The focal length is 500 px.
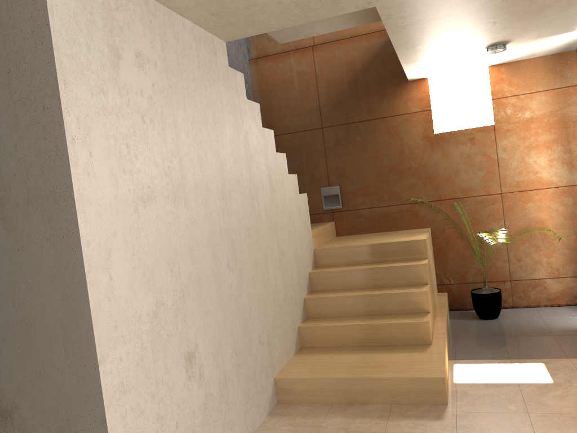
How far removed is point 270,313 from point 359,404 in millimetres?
853

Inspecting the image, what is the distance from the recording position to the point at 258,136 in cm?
373

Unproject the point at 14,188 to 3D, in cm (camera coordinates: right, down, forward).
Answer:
(-106, -11, 193)

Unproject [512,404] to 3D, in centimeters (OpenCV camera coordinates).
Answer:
(137, 115, 305)

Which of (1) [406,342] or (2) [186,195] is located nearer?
(2) [186,195]

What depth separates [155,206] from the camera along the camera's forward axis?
234cm

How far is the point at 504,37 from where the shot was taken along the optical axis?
409 centimetres

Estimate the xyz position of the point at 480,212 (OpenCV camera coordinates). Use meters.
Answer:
(2.03, -0.04, 5.26)

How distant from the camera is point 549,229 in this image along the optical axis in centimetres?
507

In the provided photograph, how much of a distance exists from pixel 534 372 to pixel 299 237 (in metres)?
2.07

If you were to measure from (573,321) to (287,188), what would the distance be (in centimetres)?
290

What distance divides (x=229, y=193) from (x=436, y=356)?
1.87m

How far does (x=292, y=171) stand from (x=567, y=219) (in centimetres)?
294

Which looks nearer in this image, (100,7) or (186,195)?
(100,7)

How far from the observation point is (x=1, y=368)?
79.7 inches

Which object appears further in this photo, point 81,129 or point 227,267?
point 227,267

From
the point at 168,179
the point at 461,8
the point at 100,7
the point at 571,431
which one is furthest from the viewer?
the point at 461,8

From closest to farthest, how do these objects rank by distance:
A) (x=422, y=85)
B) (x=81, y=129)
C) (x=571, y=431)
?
(x=81, y=129), (x=571, y=431), (x=422, y=85)

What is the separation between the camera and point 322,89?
5678 millimetres

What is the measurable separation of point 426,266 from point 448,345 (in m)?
0.68

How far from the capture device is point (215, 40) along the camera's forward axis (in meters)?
3.17

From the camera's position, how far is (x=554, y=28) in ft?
13.1

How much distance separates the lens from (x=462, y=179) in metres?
5.29
